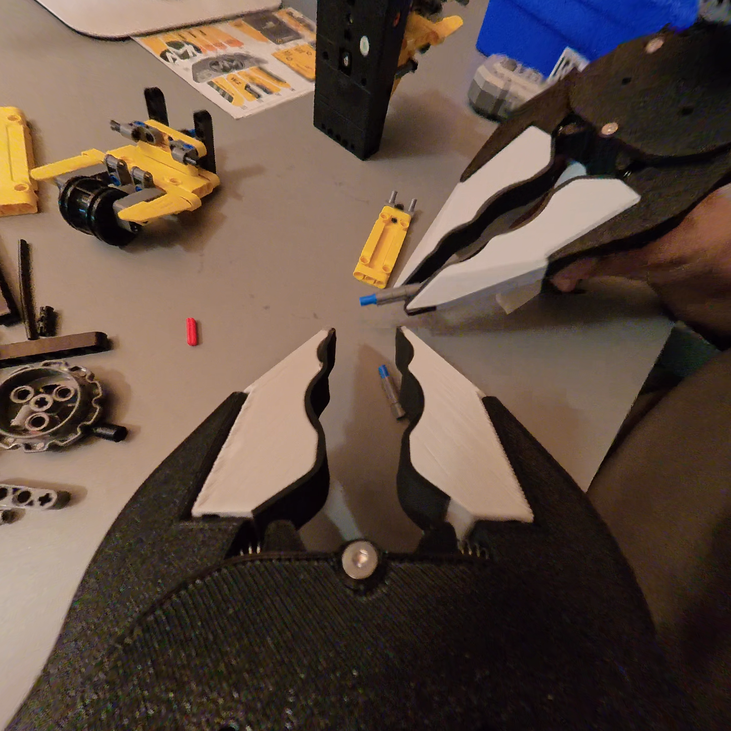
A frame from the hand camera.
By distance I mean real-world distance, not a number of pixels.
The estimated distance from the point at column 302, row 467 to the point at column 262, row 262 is 6.5in.
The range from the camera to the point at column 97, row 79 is 9.3in.
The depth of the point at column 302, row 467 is 2.8in.
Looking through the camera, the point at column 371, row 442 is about 6.6in away.
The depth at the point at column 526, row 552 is 2.2in.
